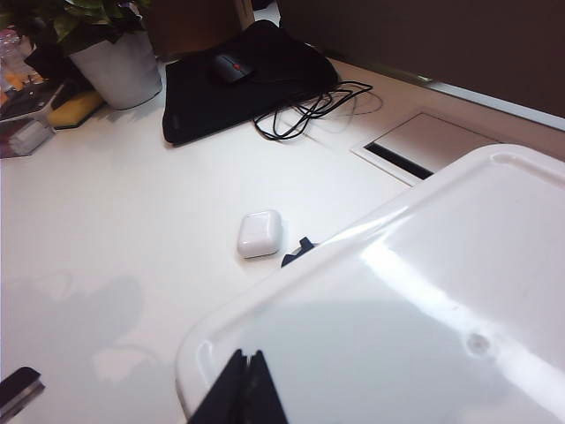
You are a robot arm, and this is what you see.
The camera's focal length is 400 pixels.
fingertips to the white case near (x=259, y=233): 30.3 centimeters
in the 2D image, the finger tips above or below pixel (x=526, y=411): above
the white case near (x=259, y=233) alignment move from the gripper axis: left by 2.4 centimeters, down by 14.6 centimeters
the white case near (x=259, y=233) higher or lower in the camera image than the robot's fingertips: higher
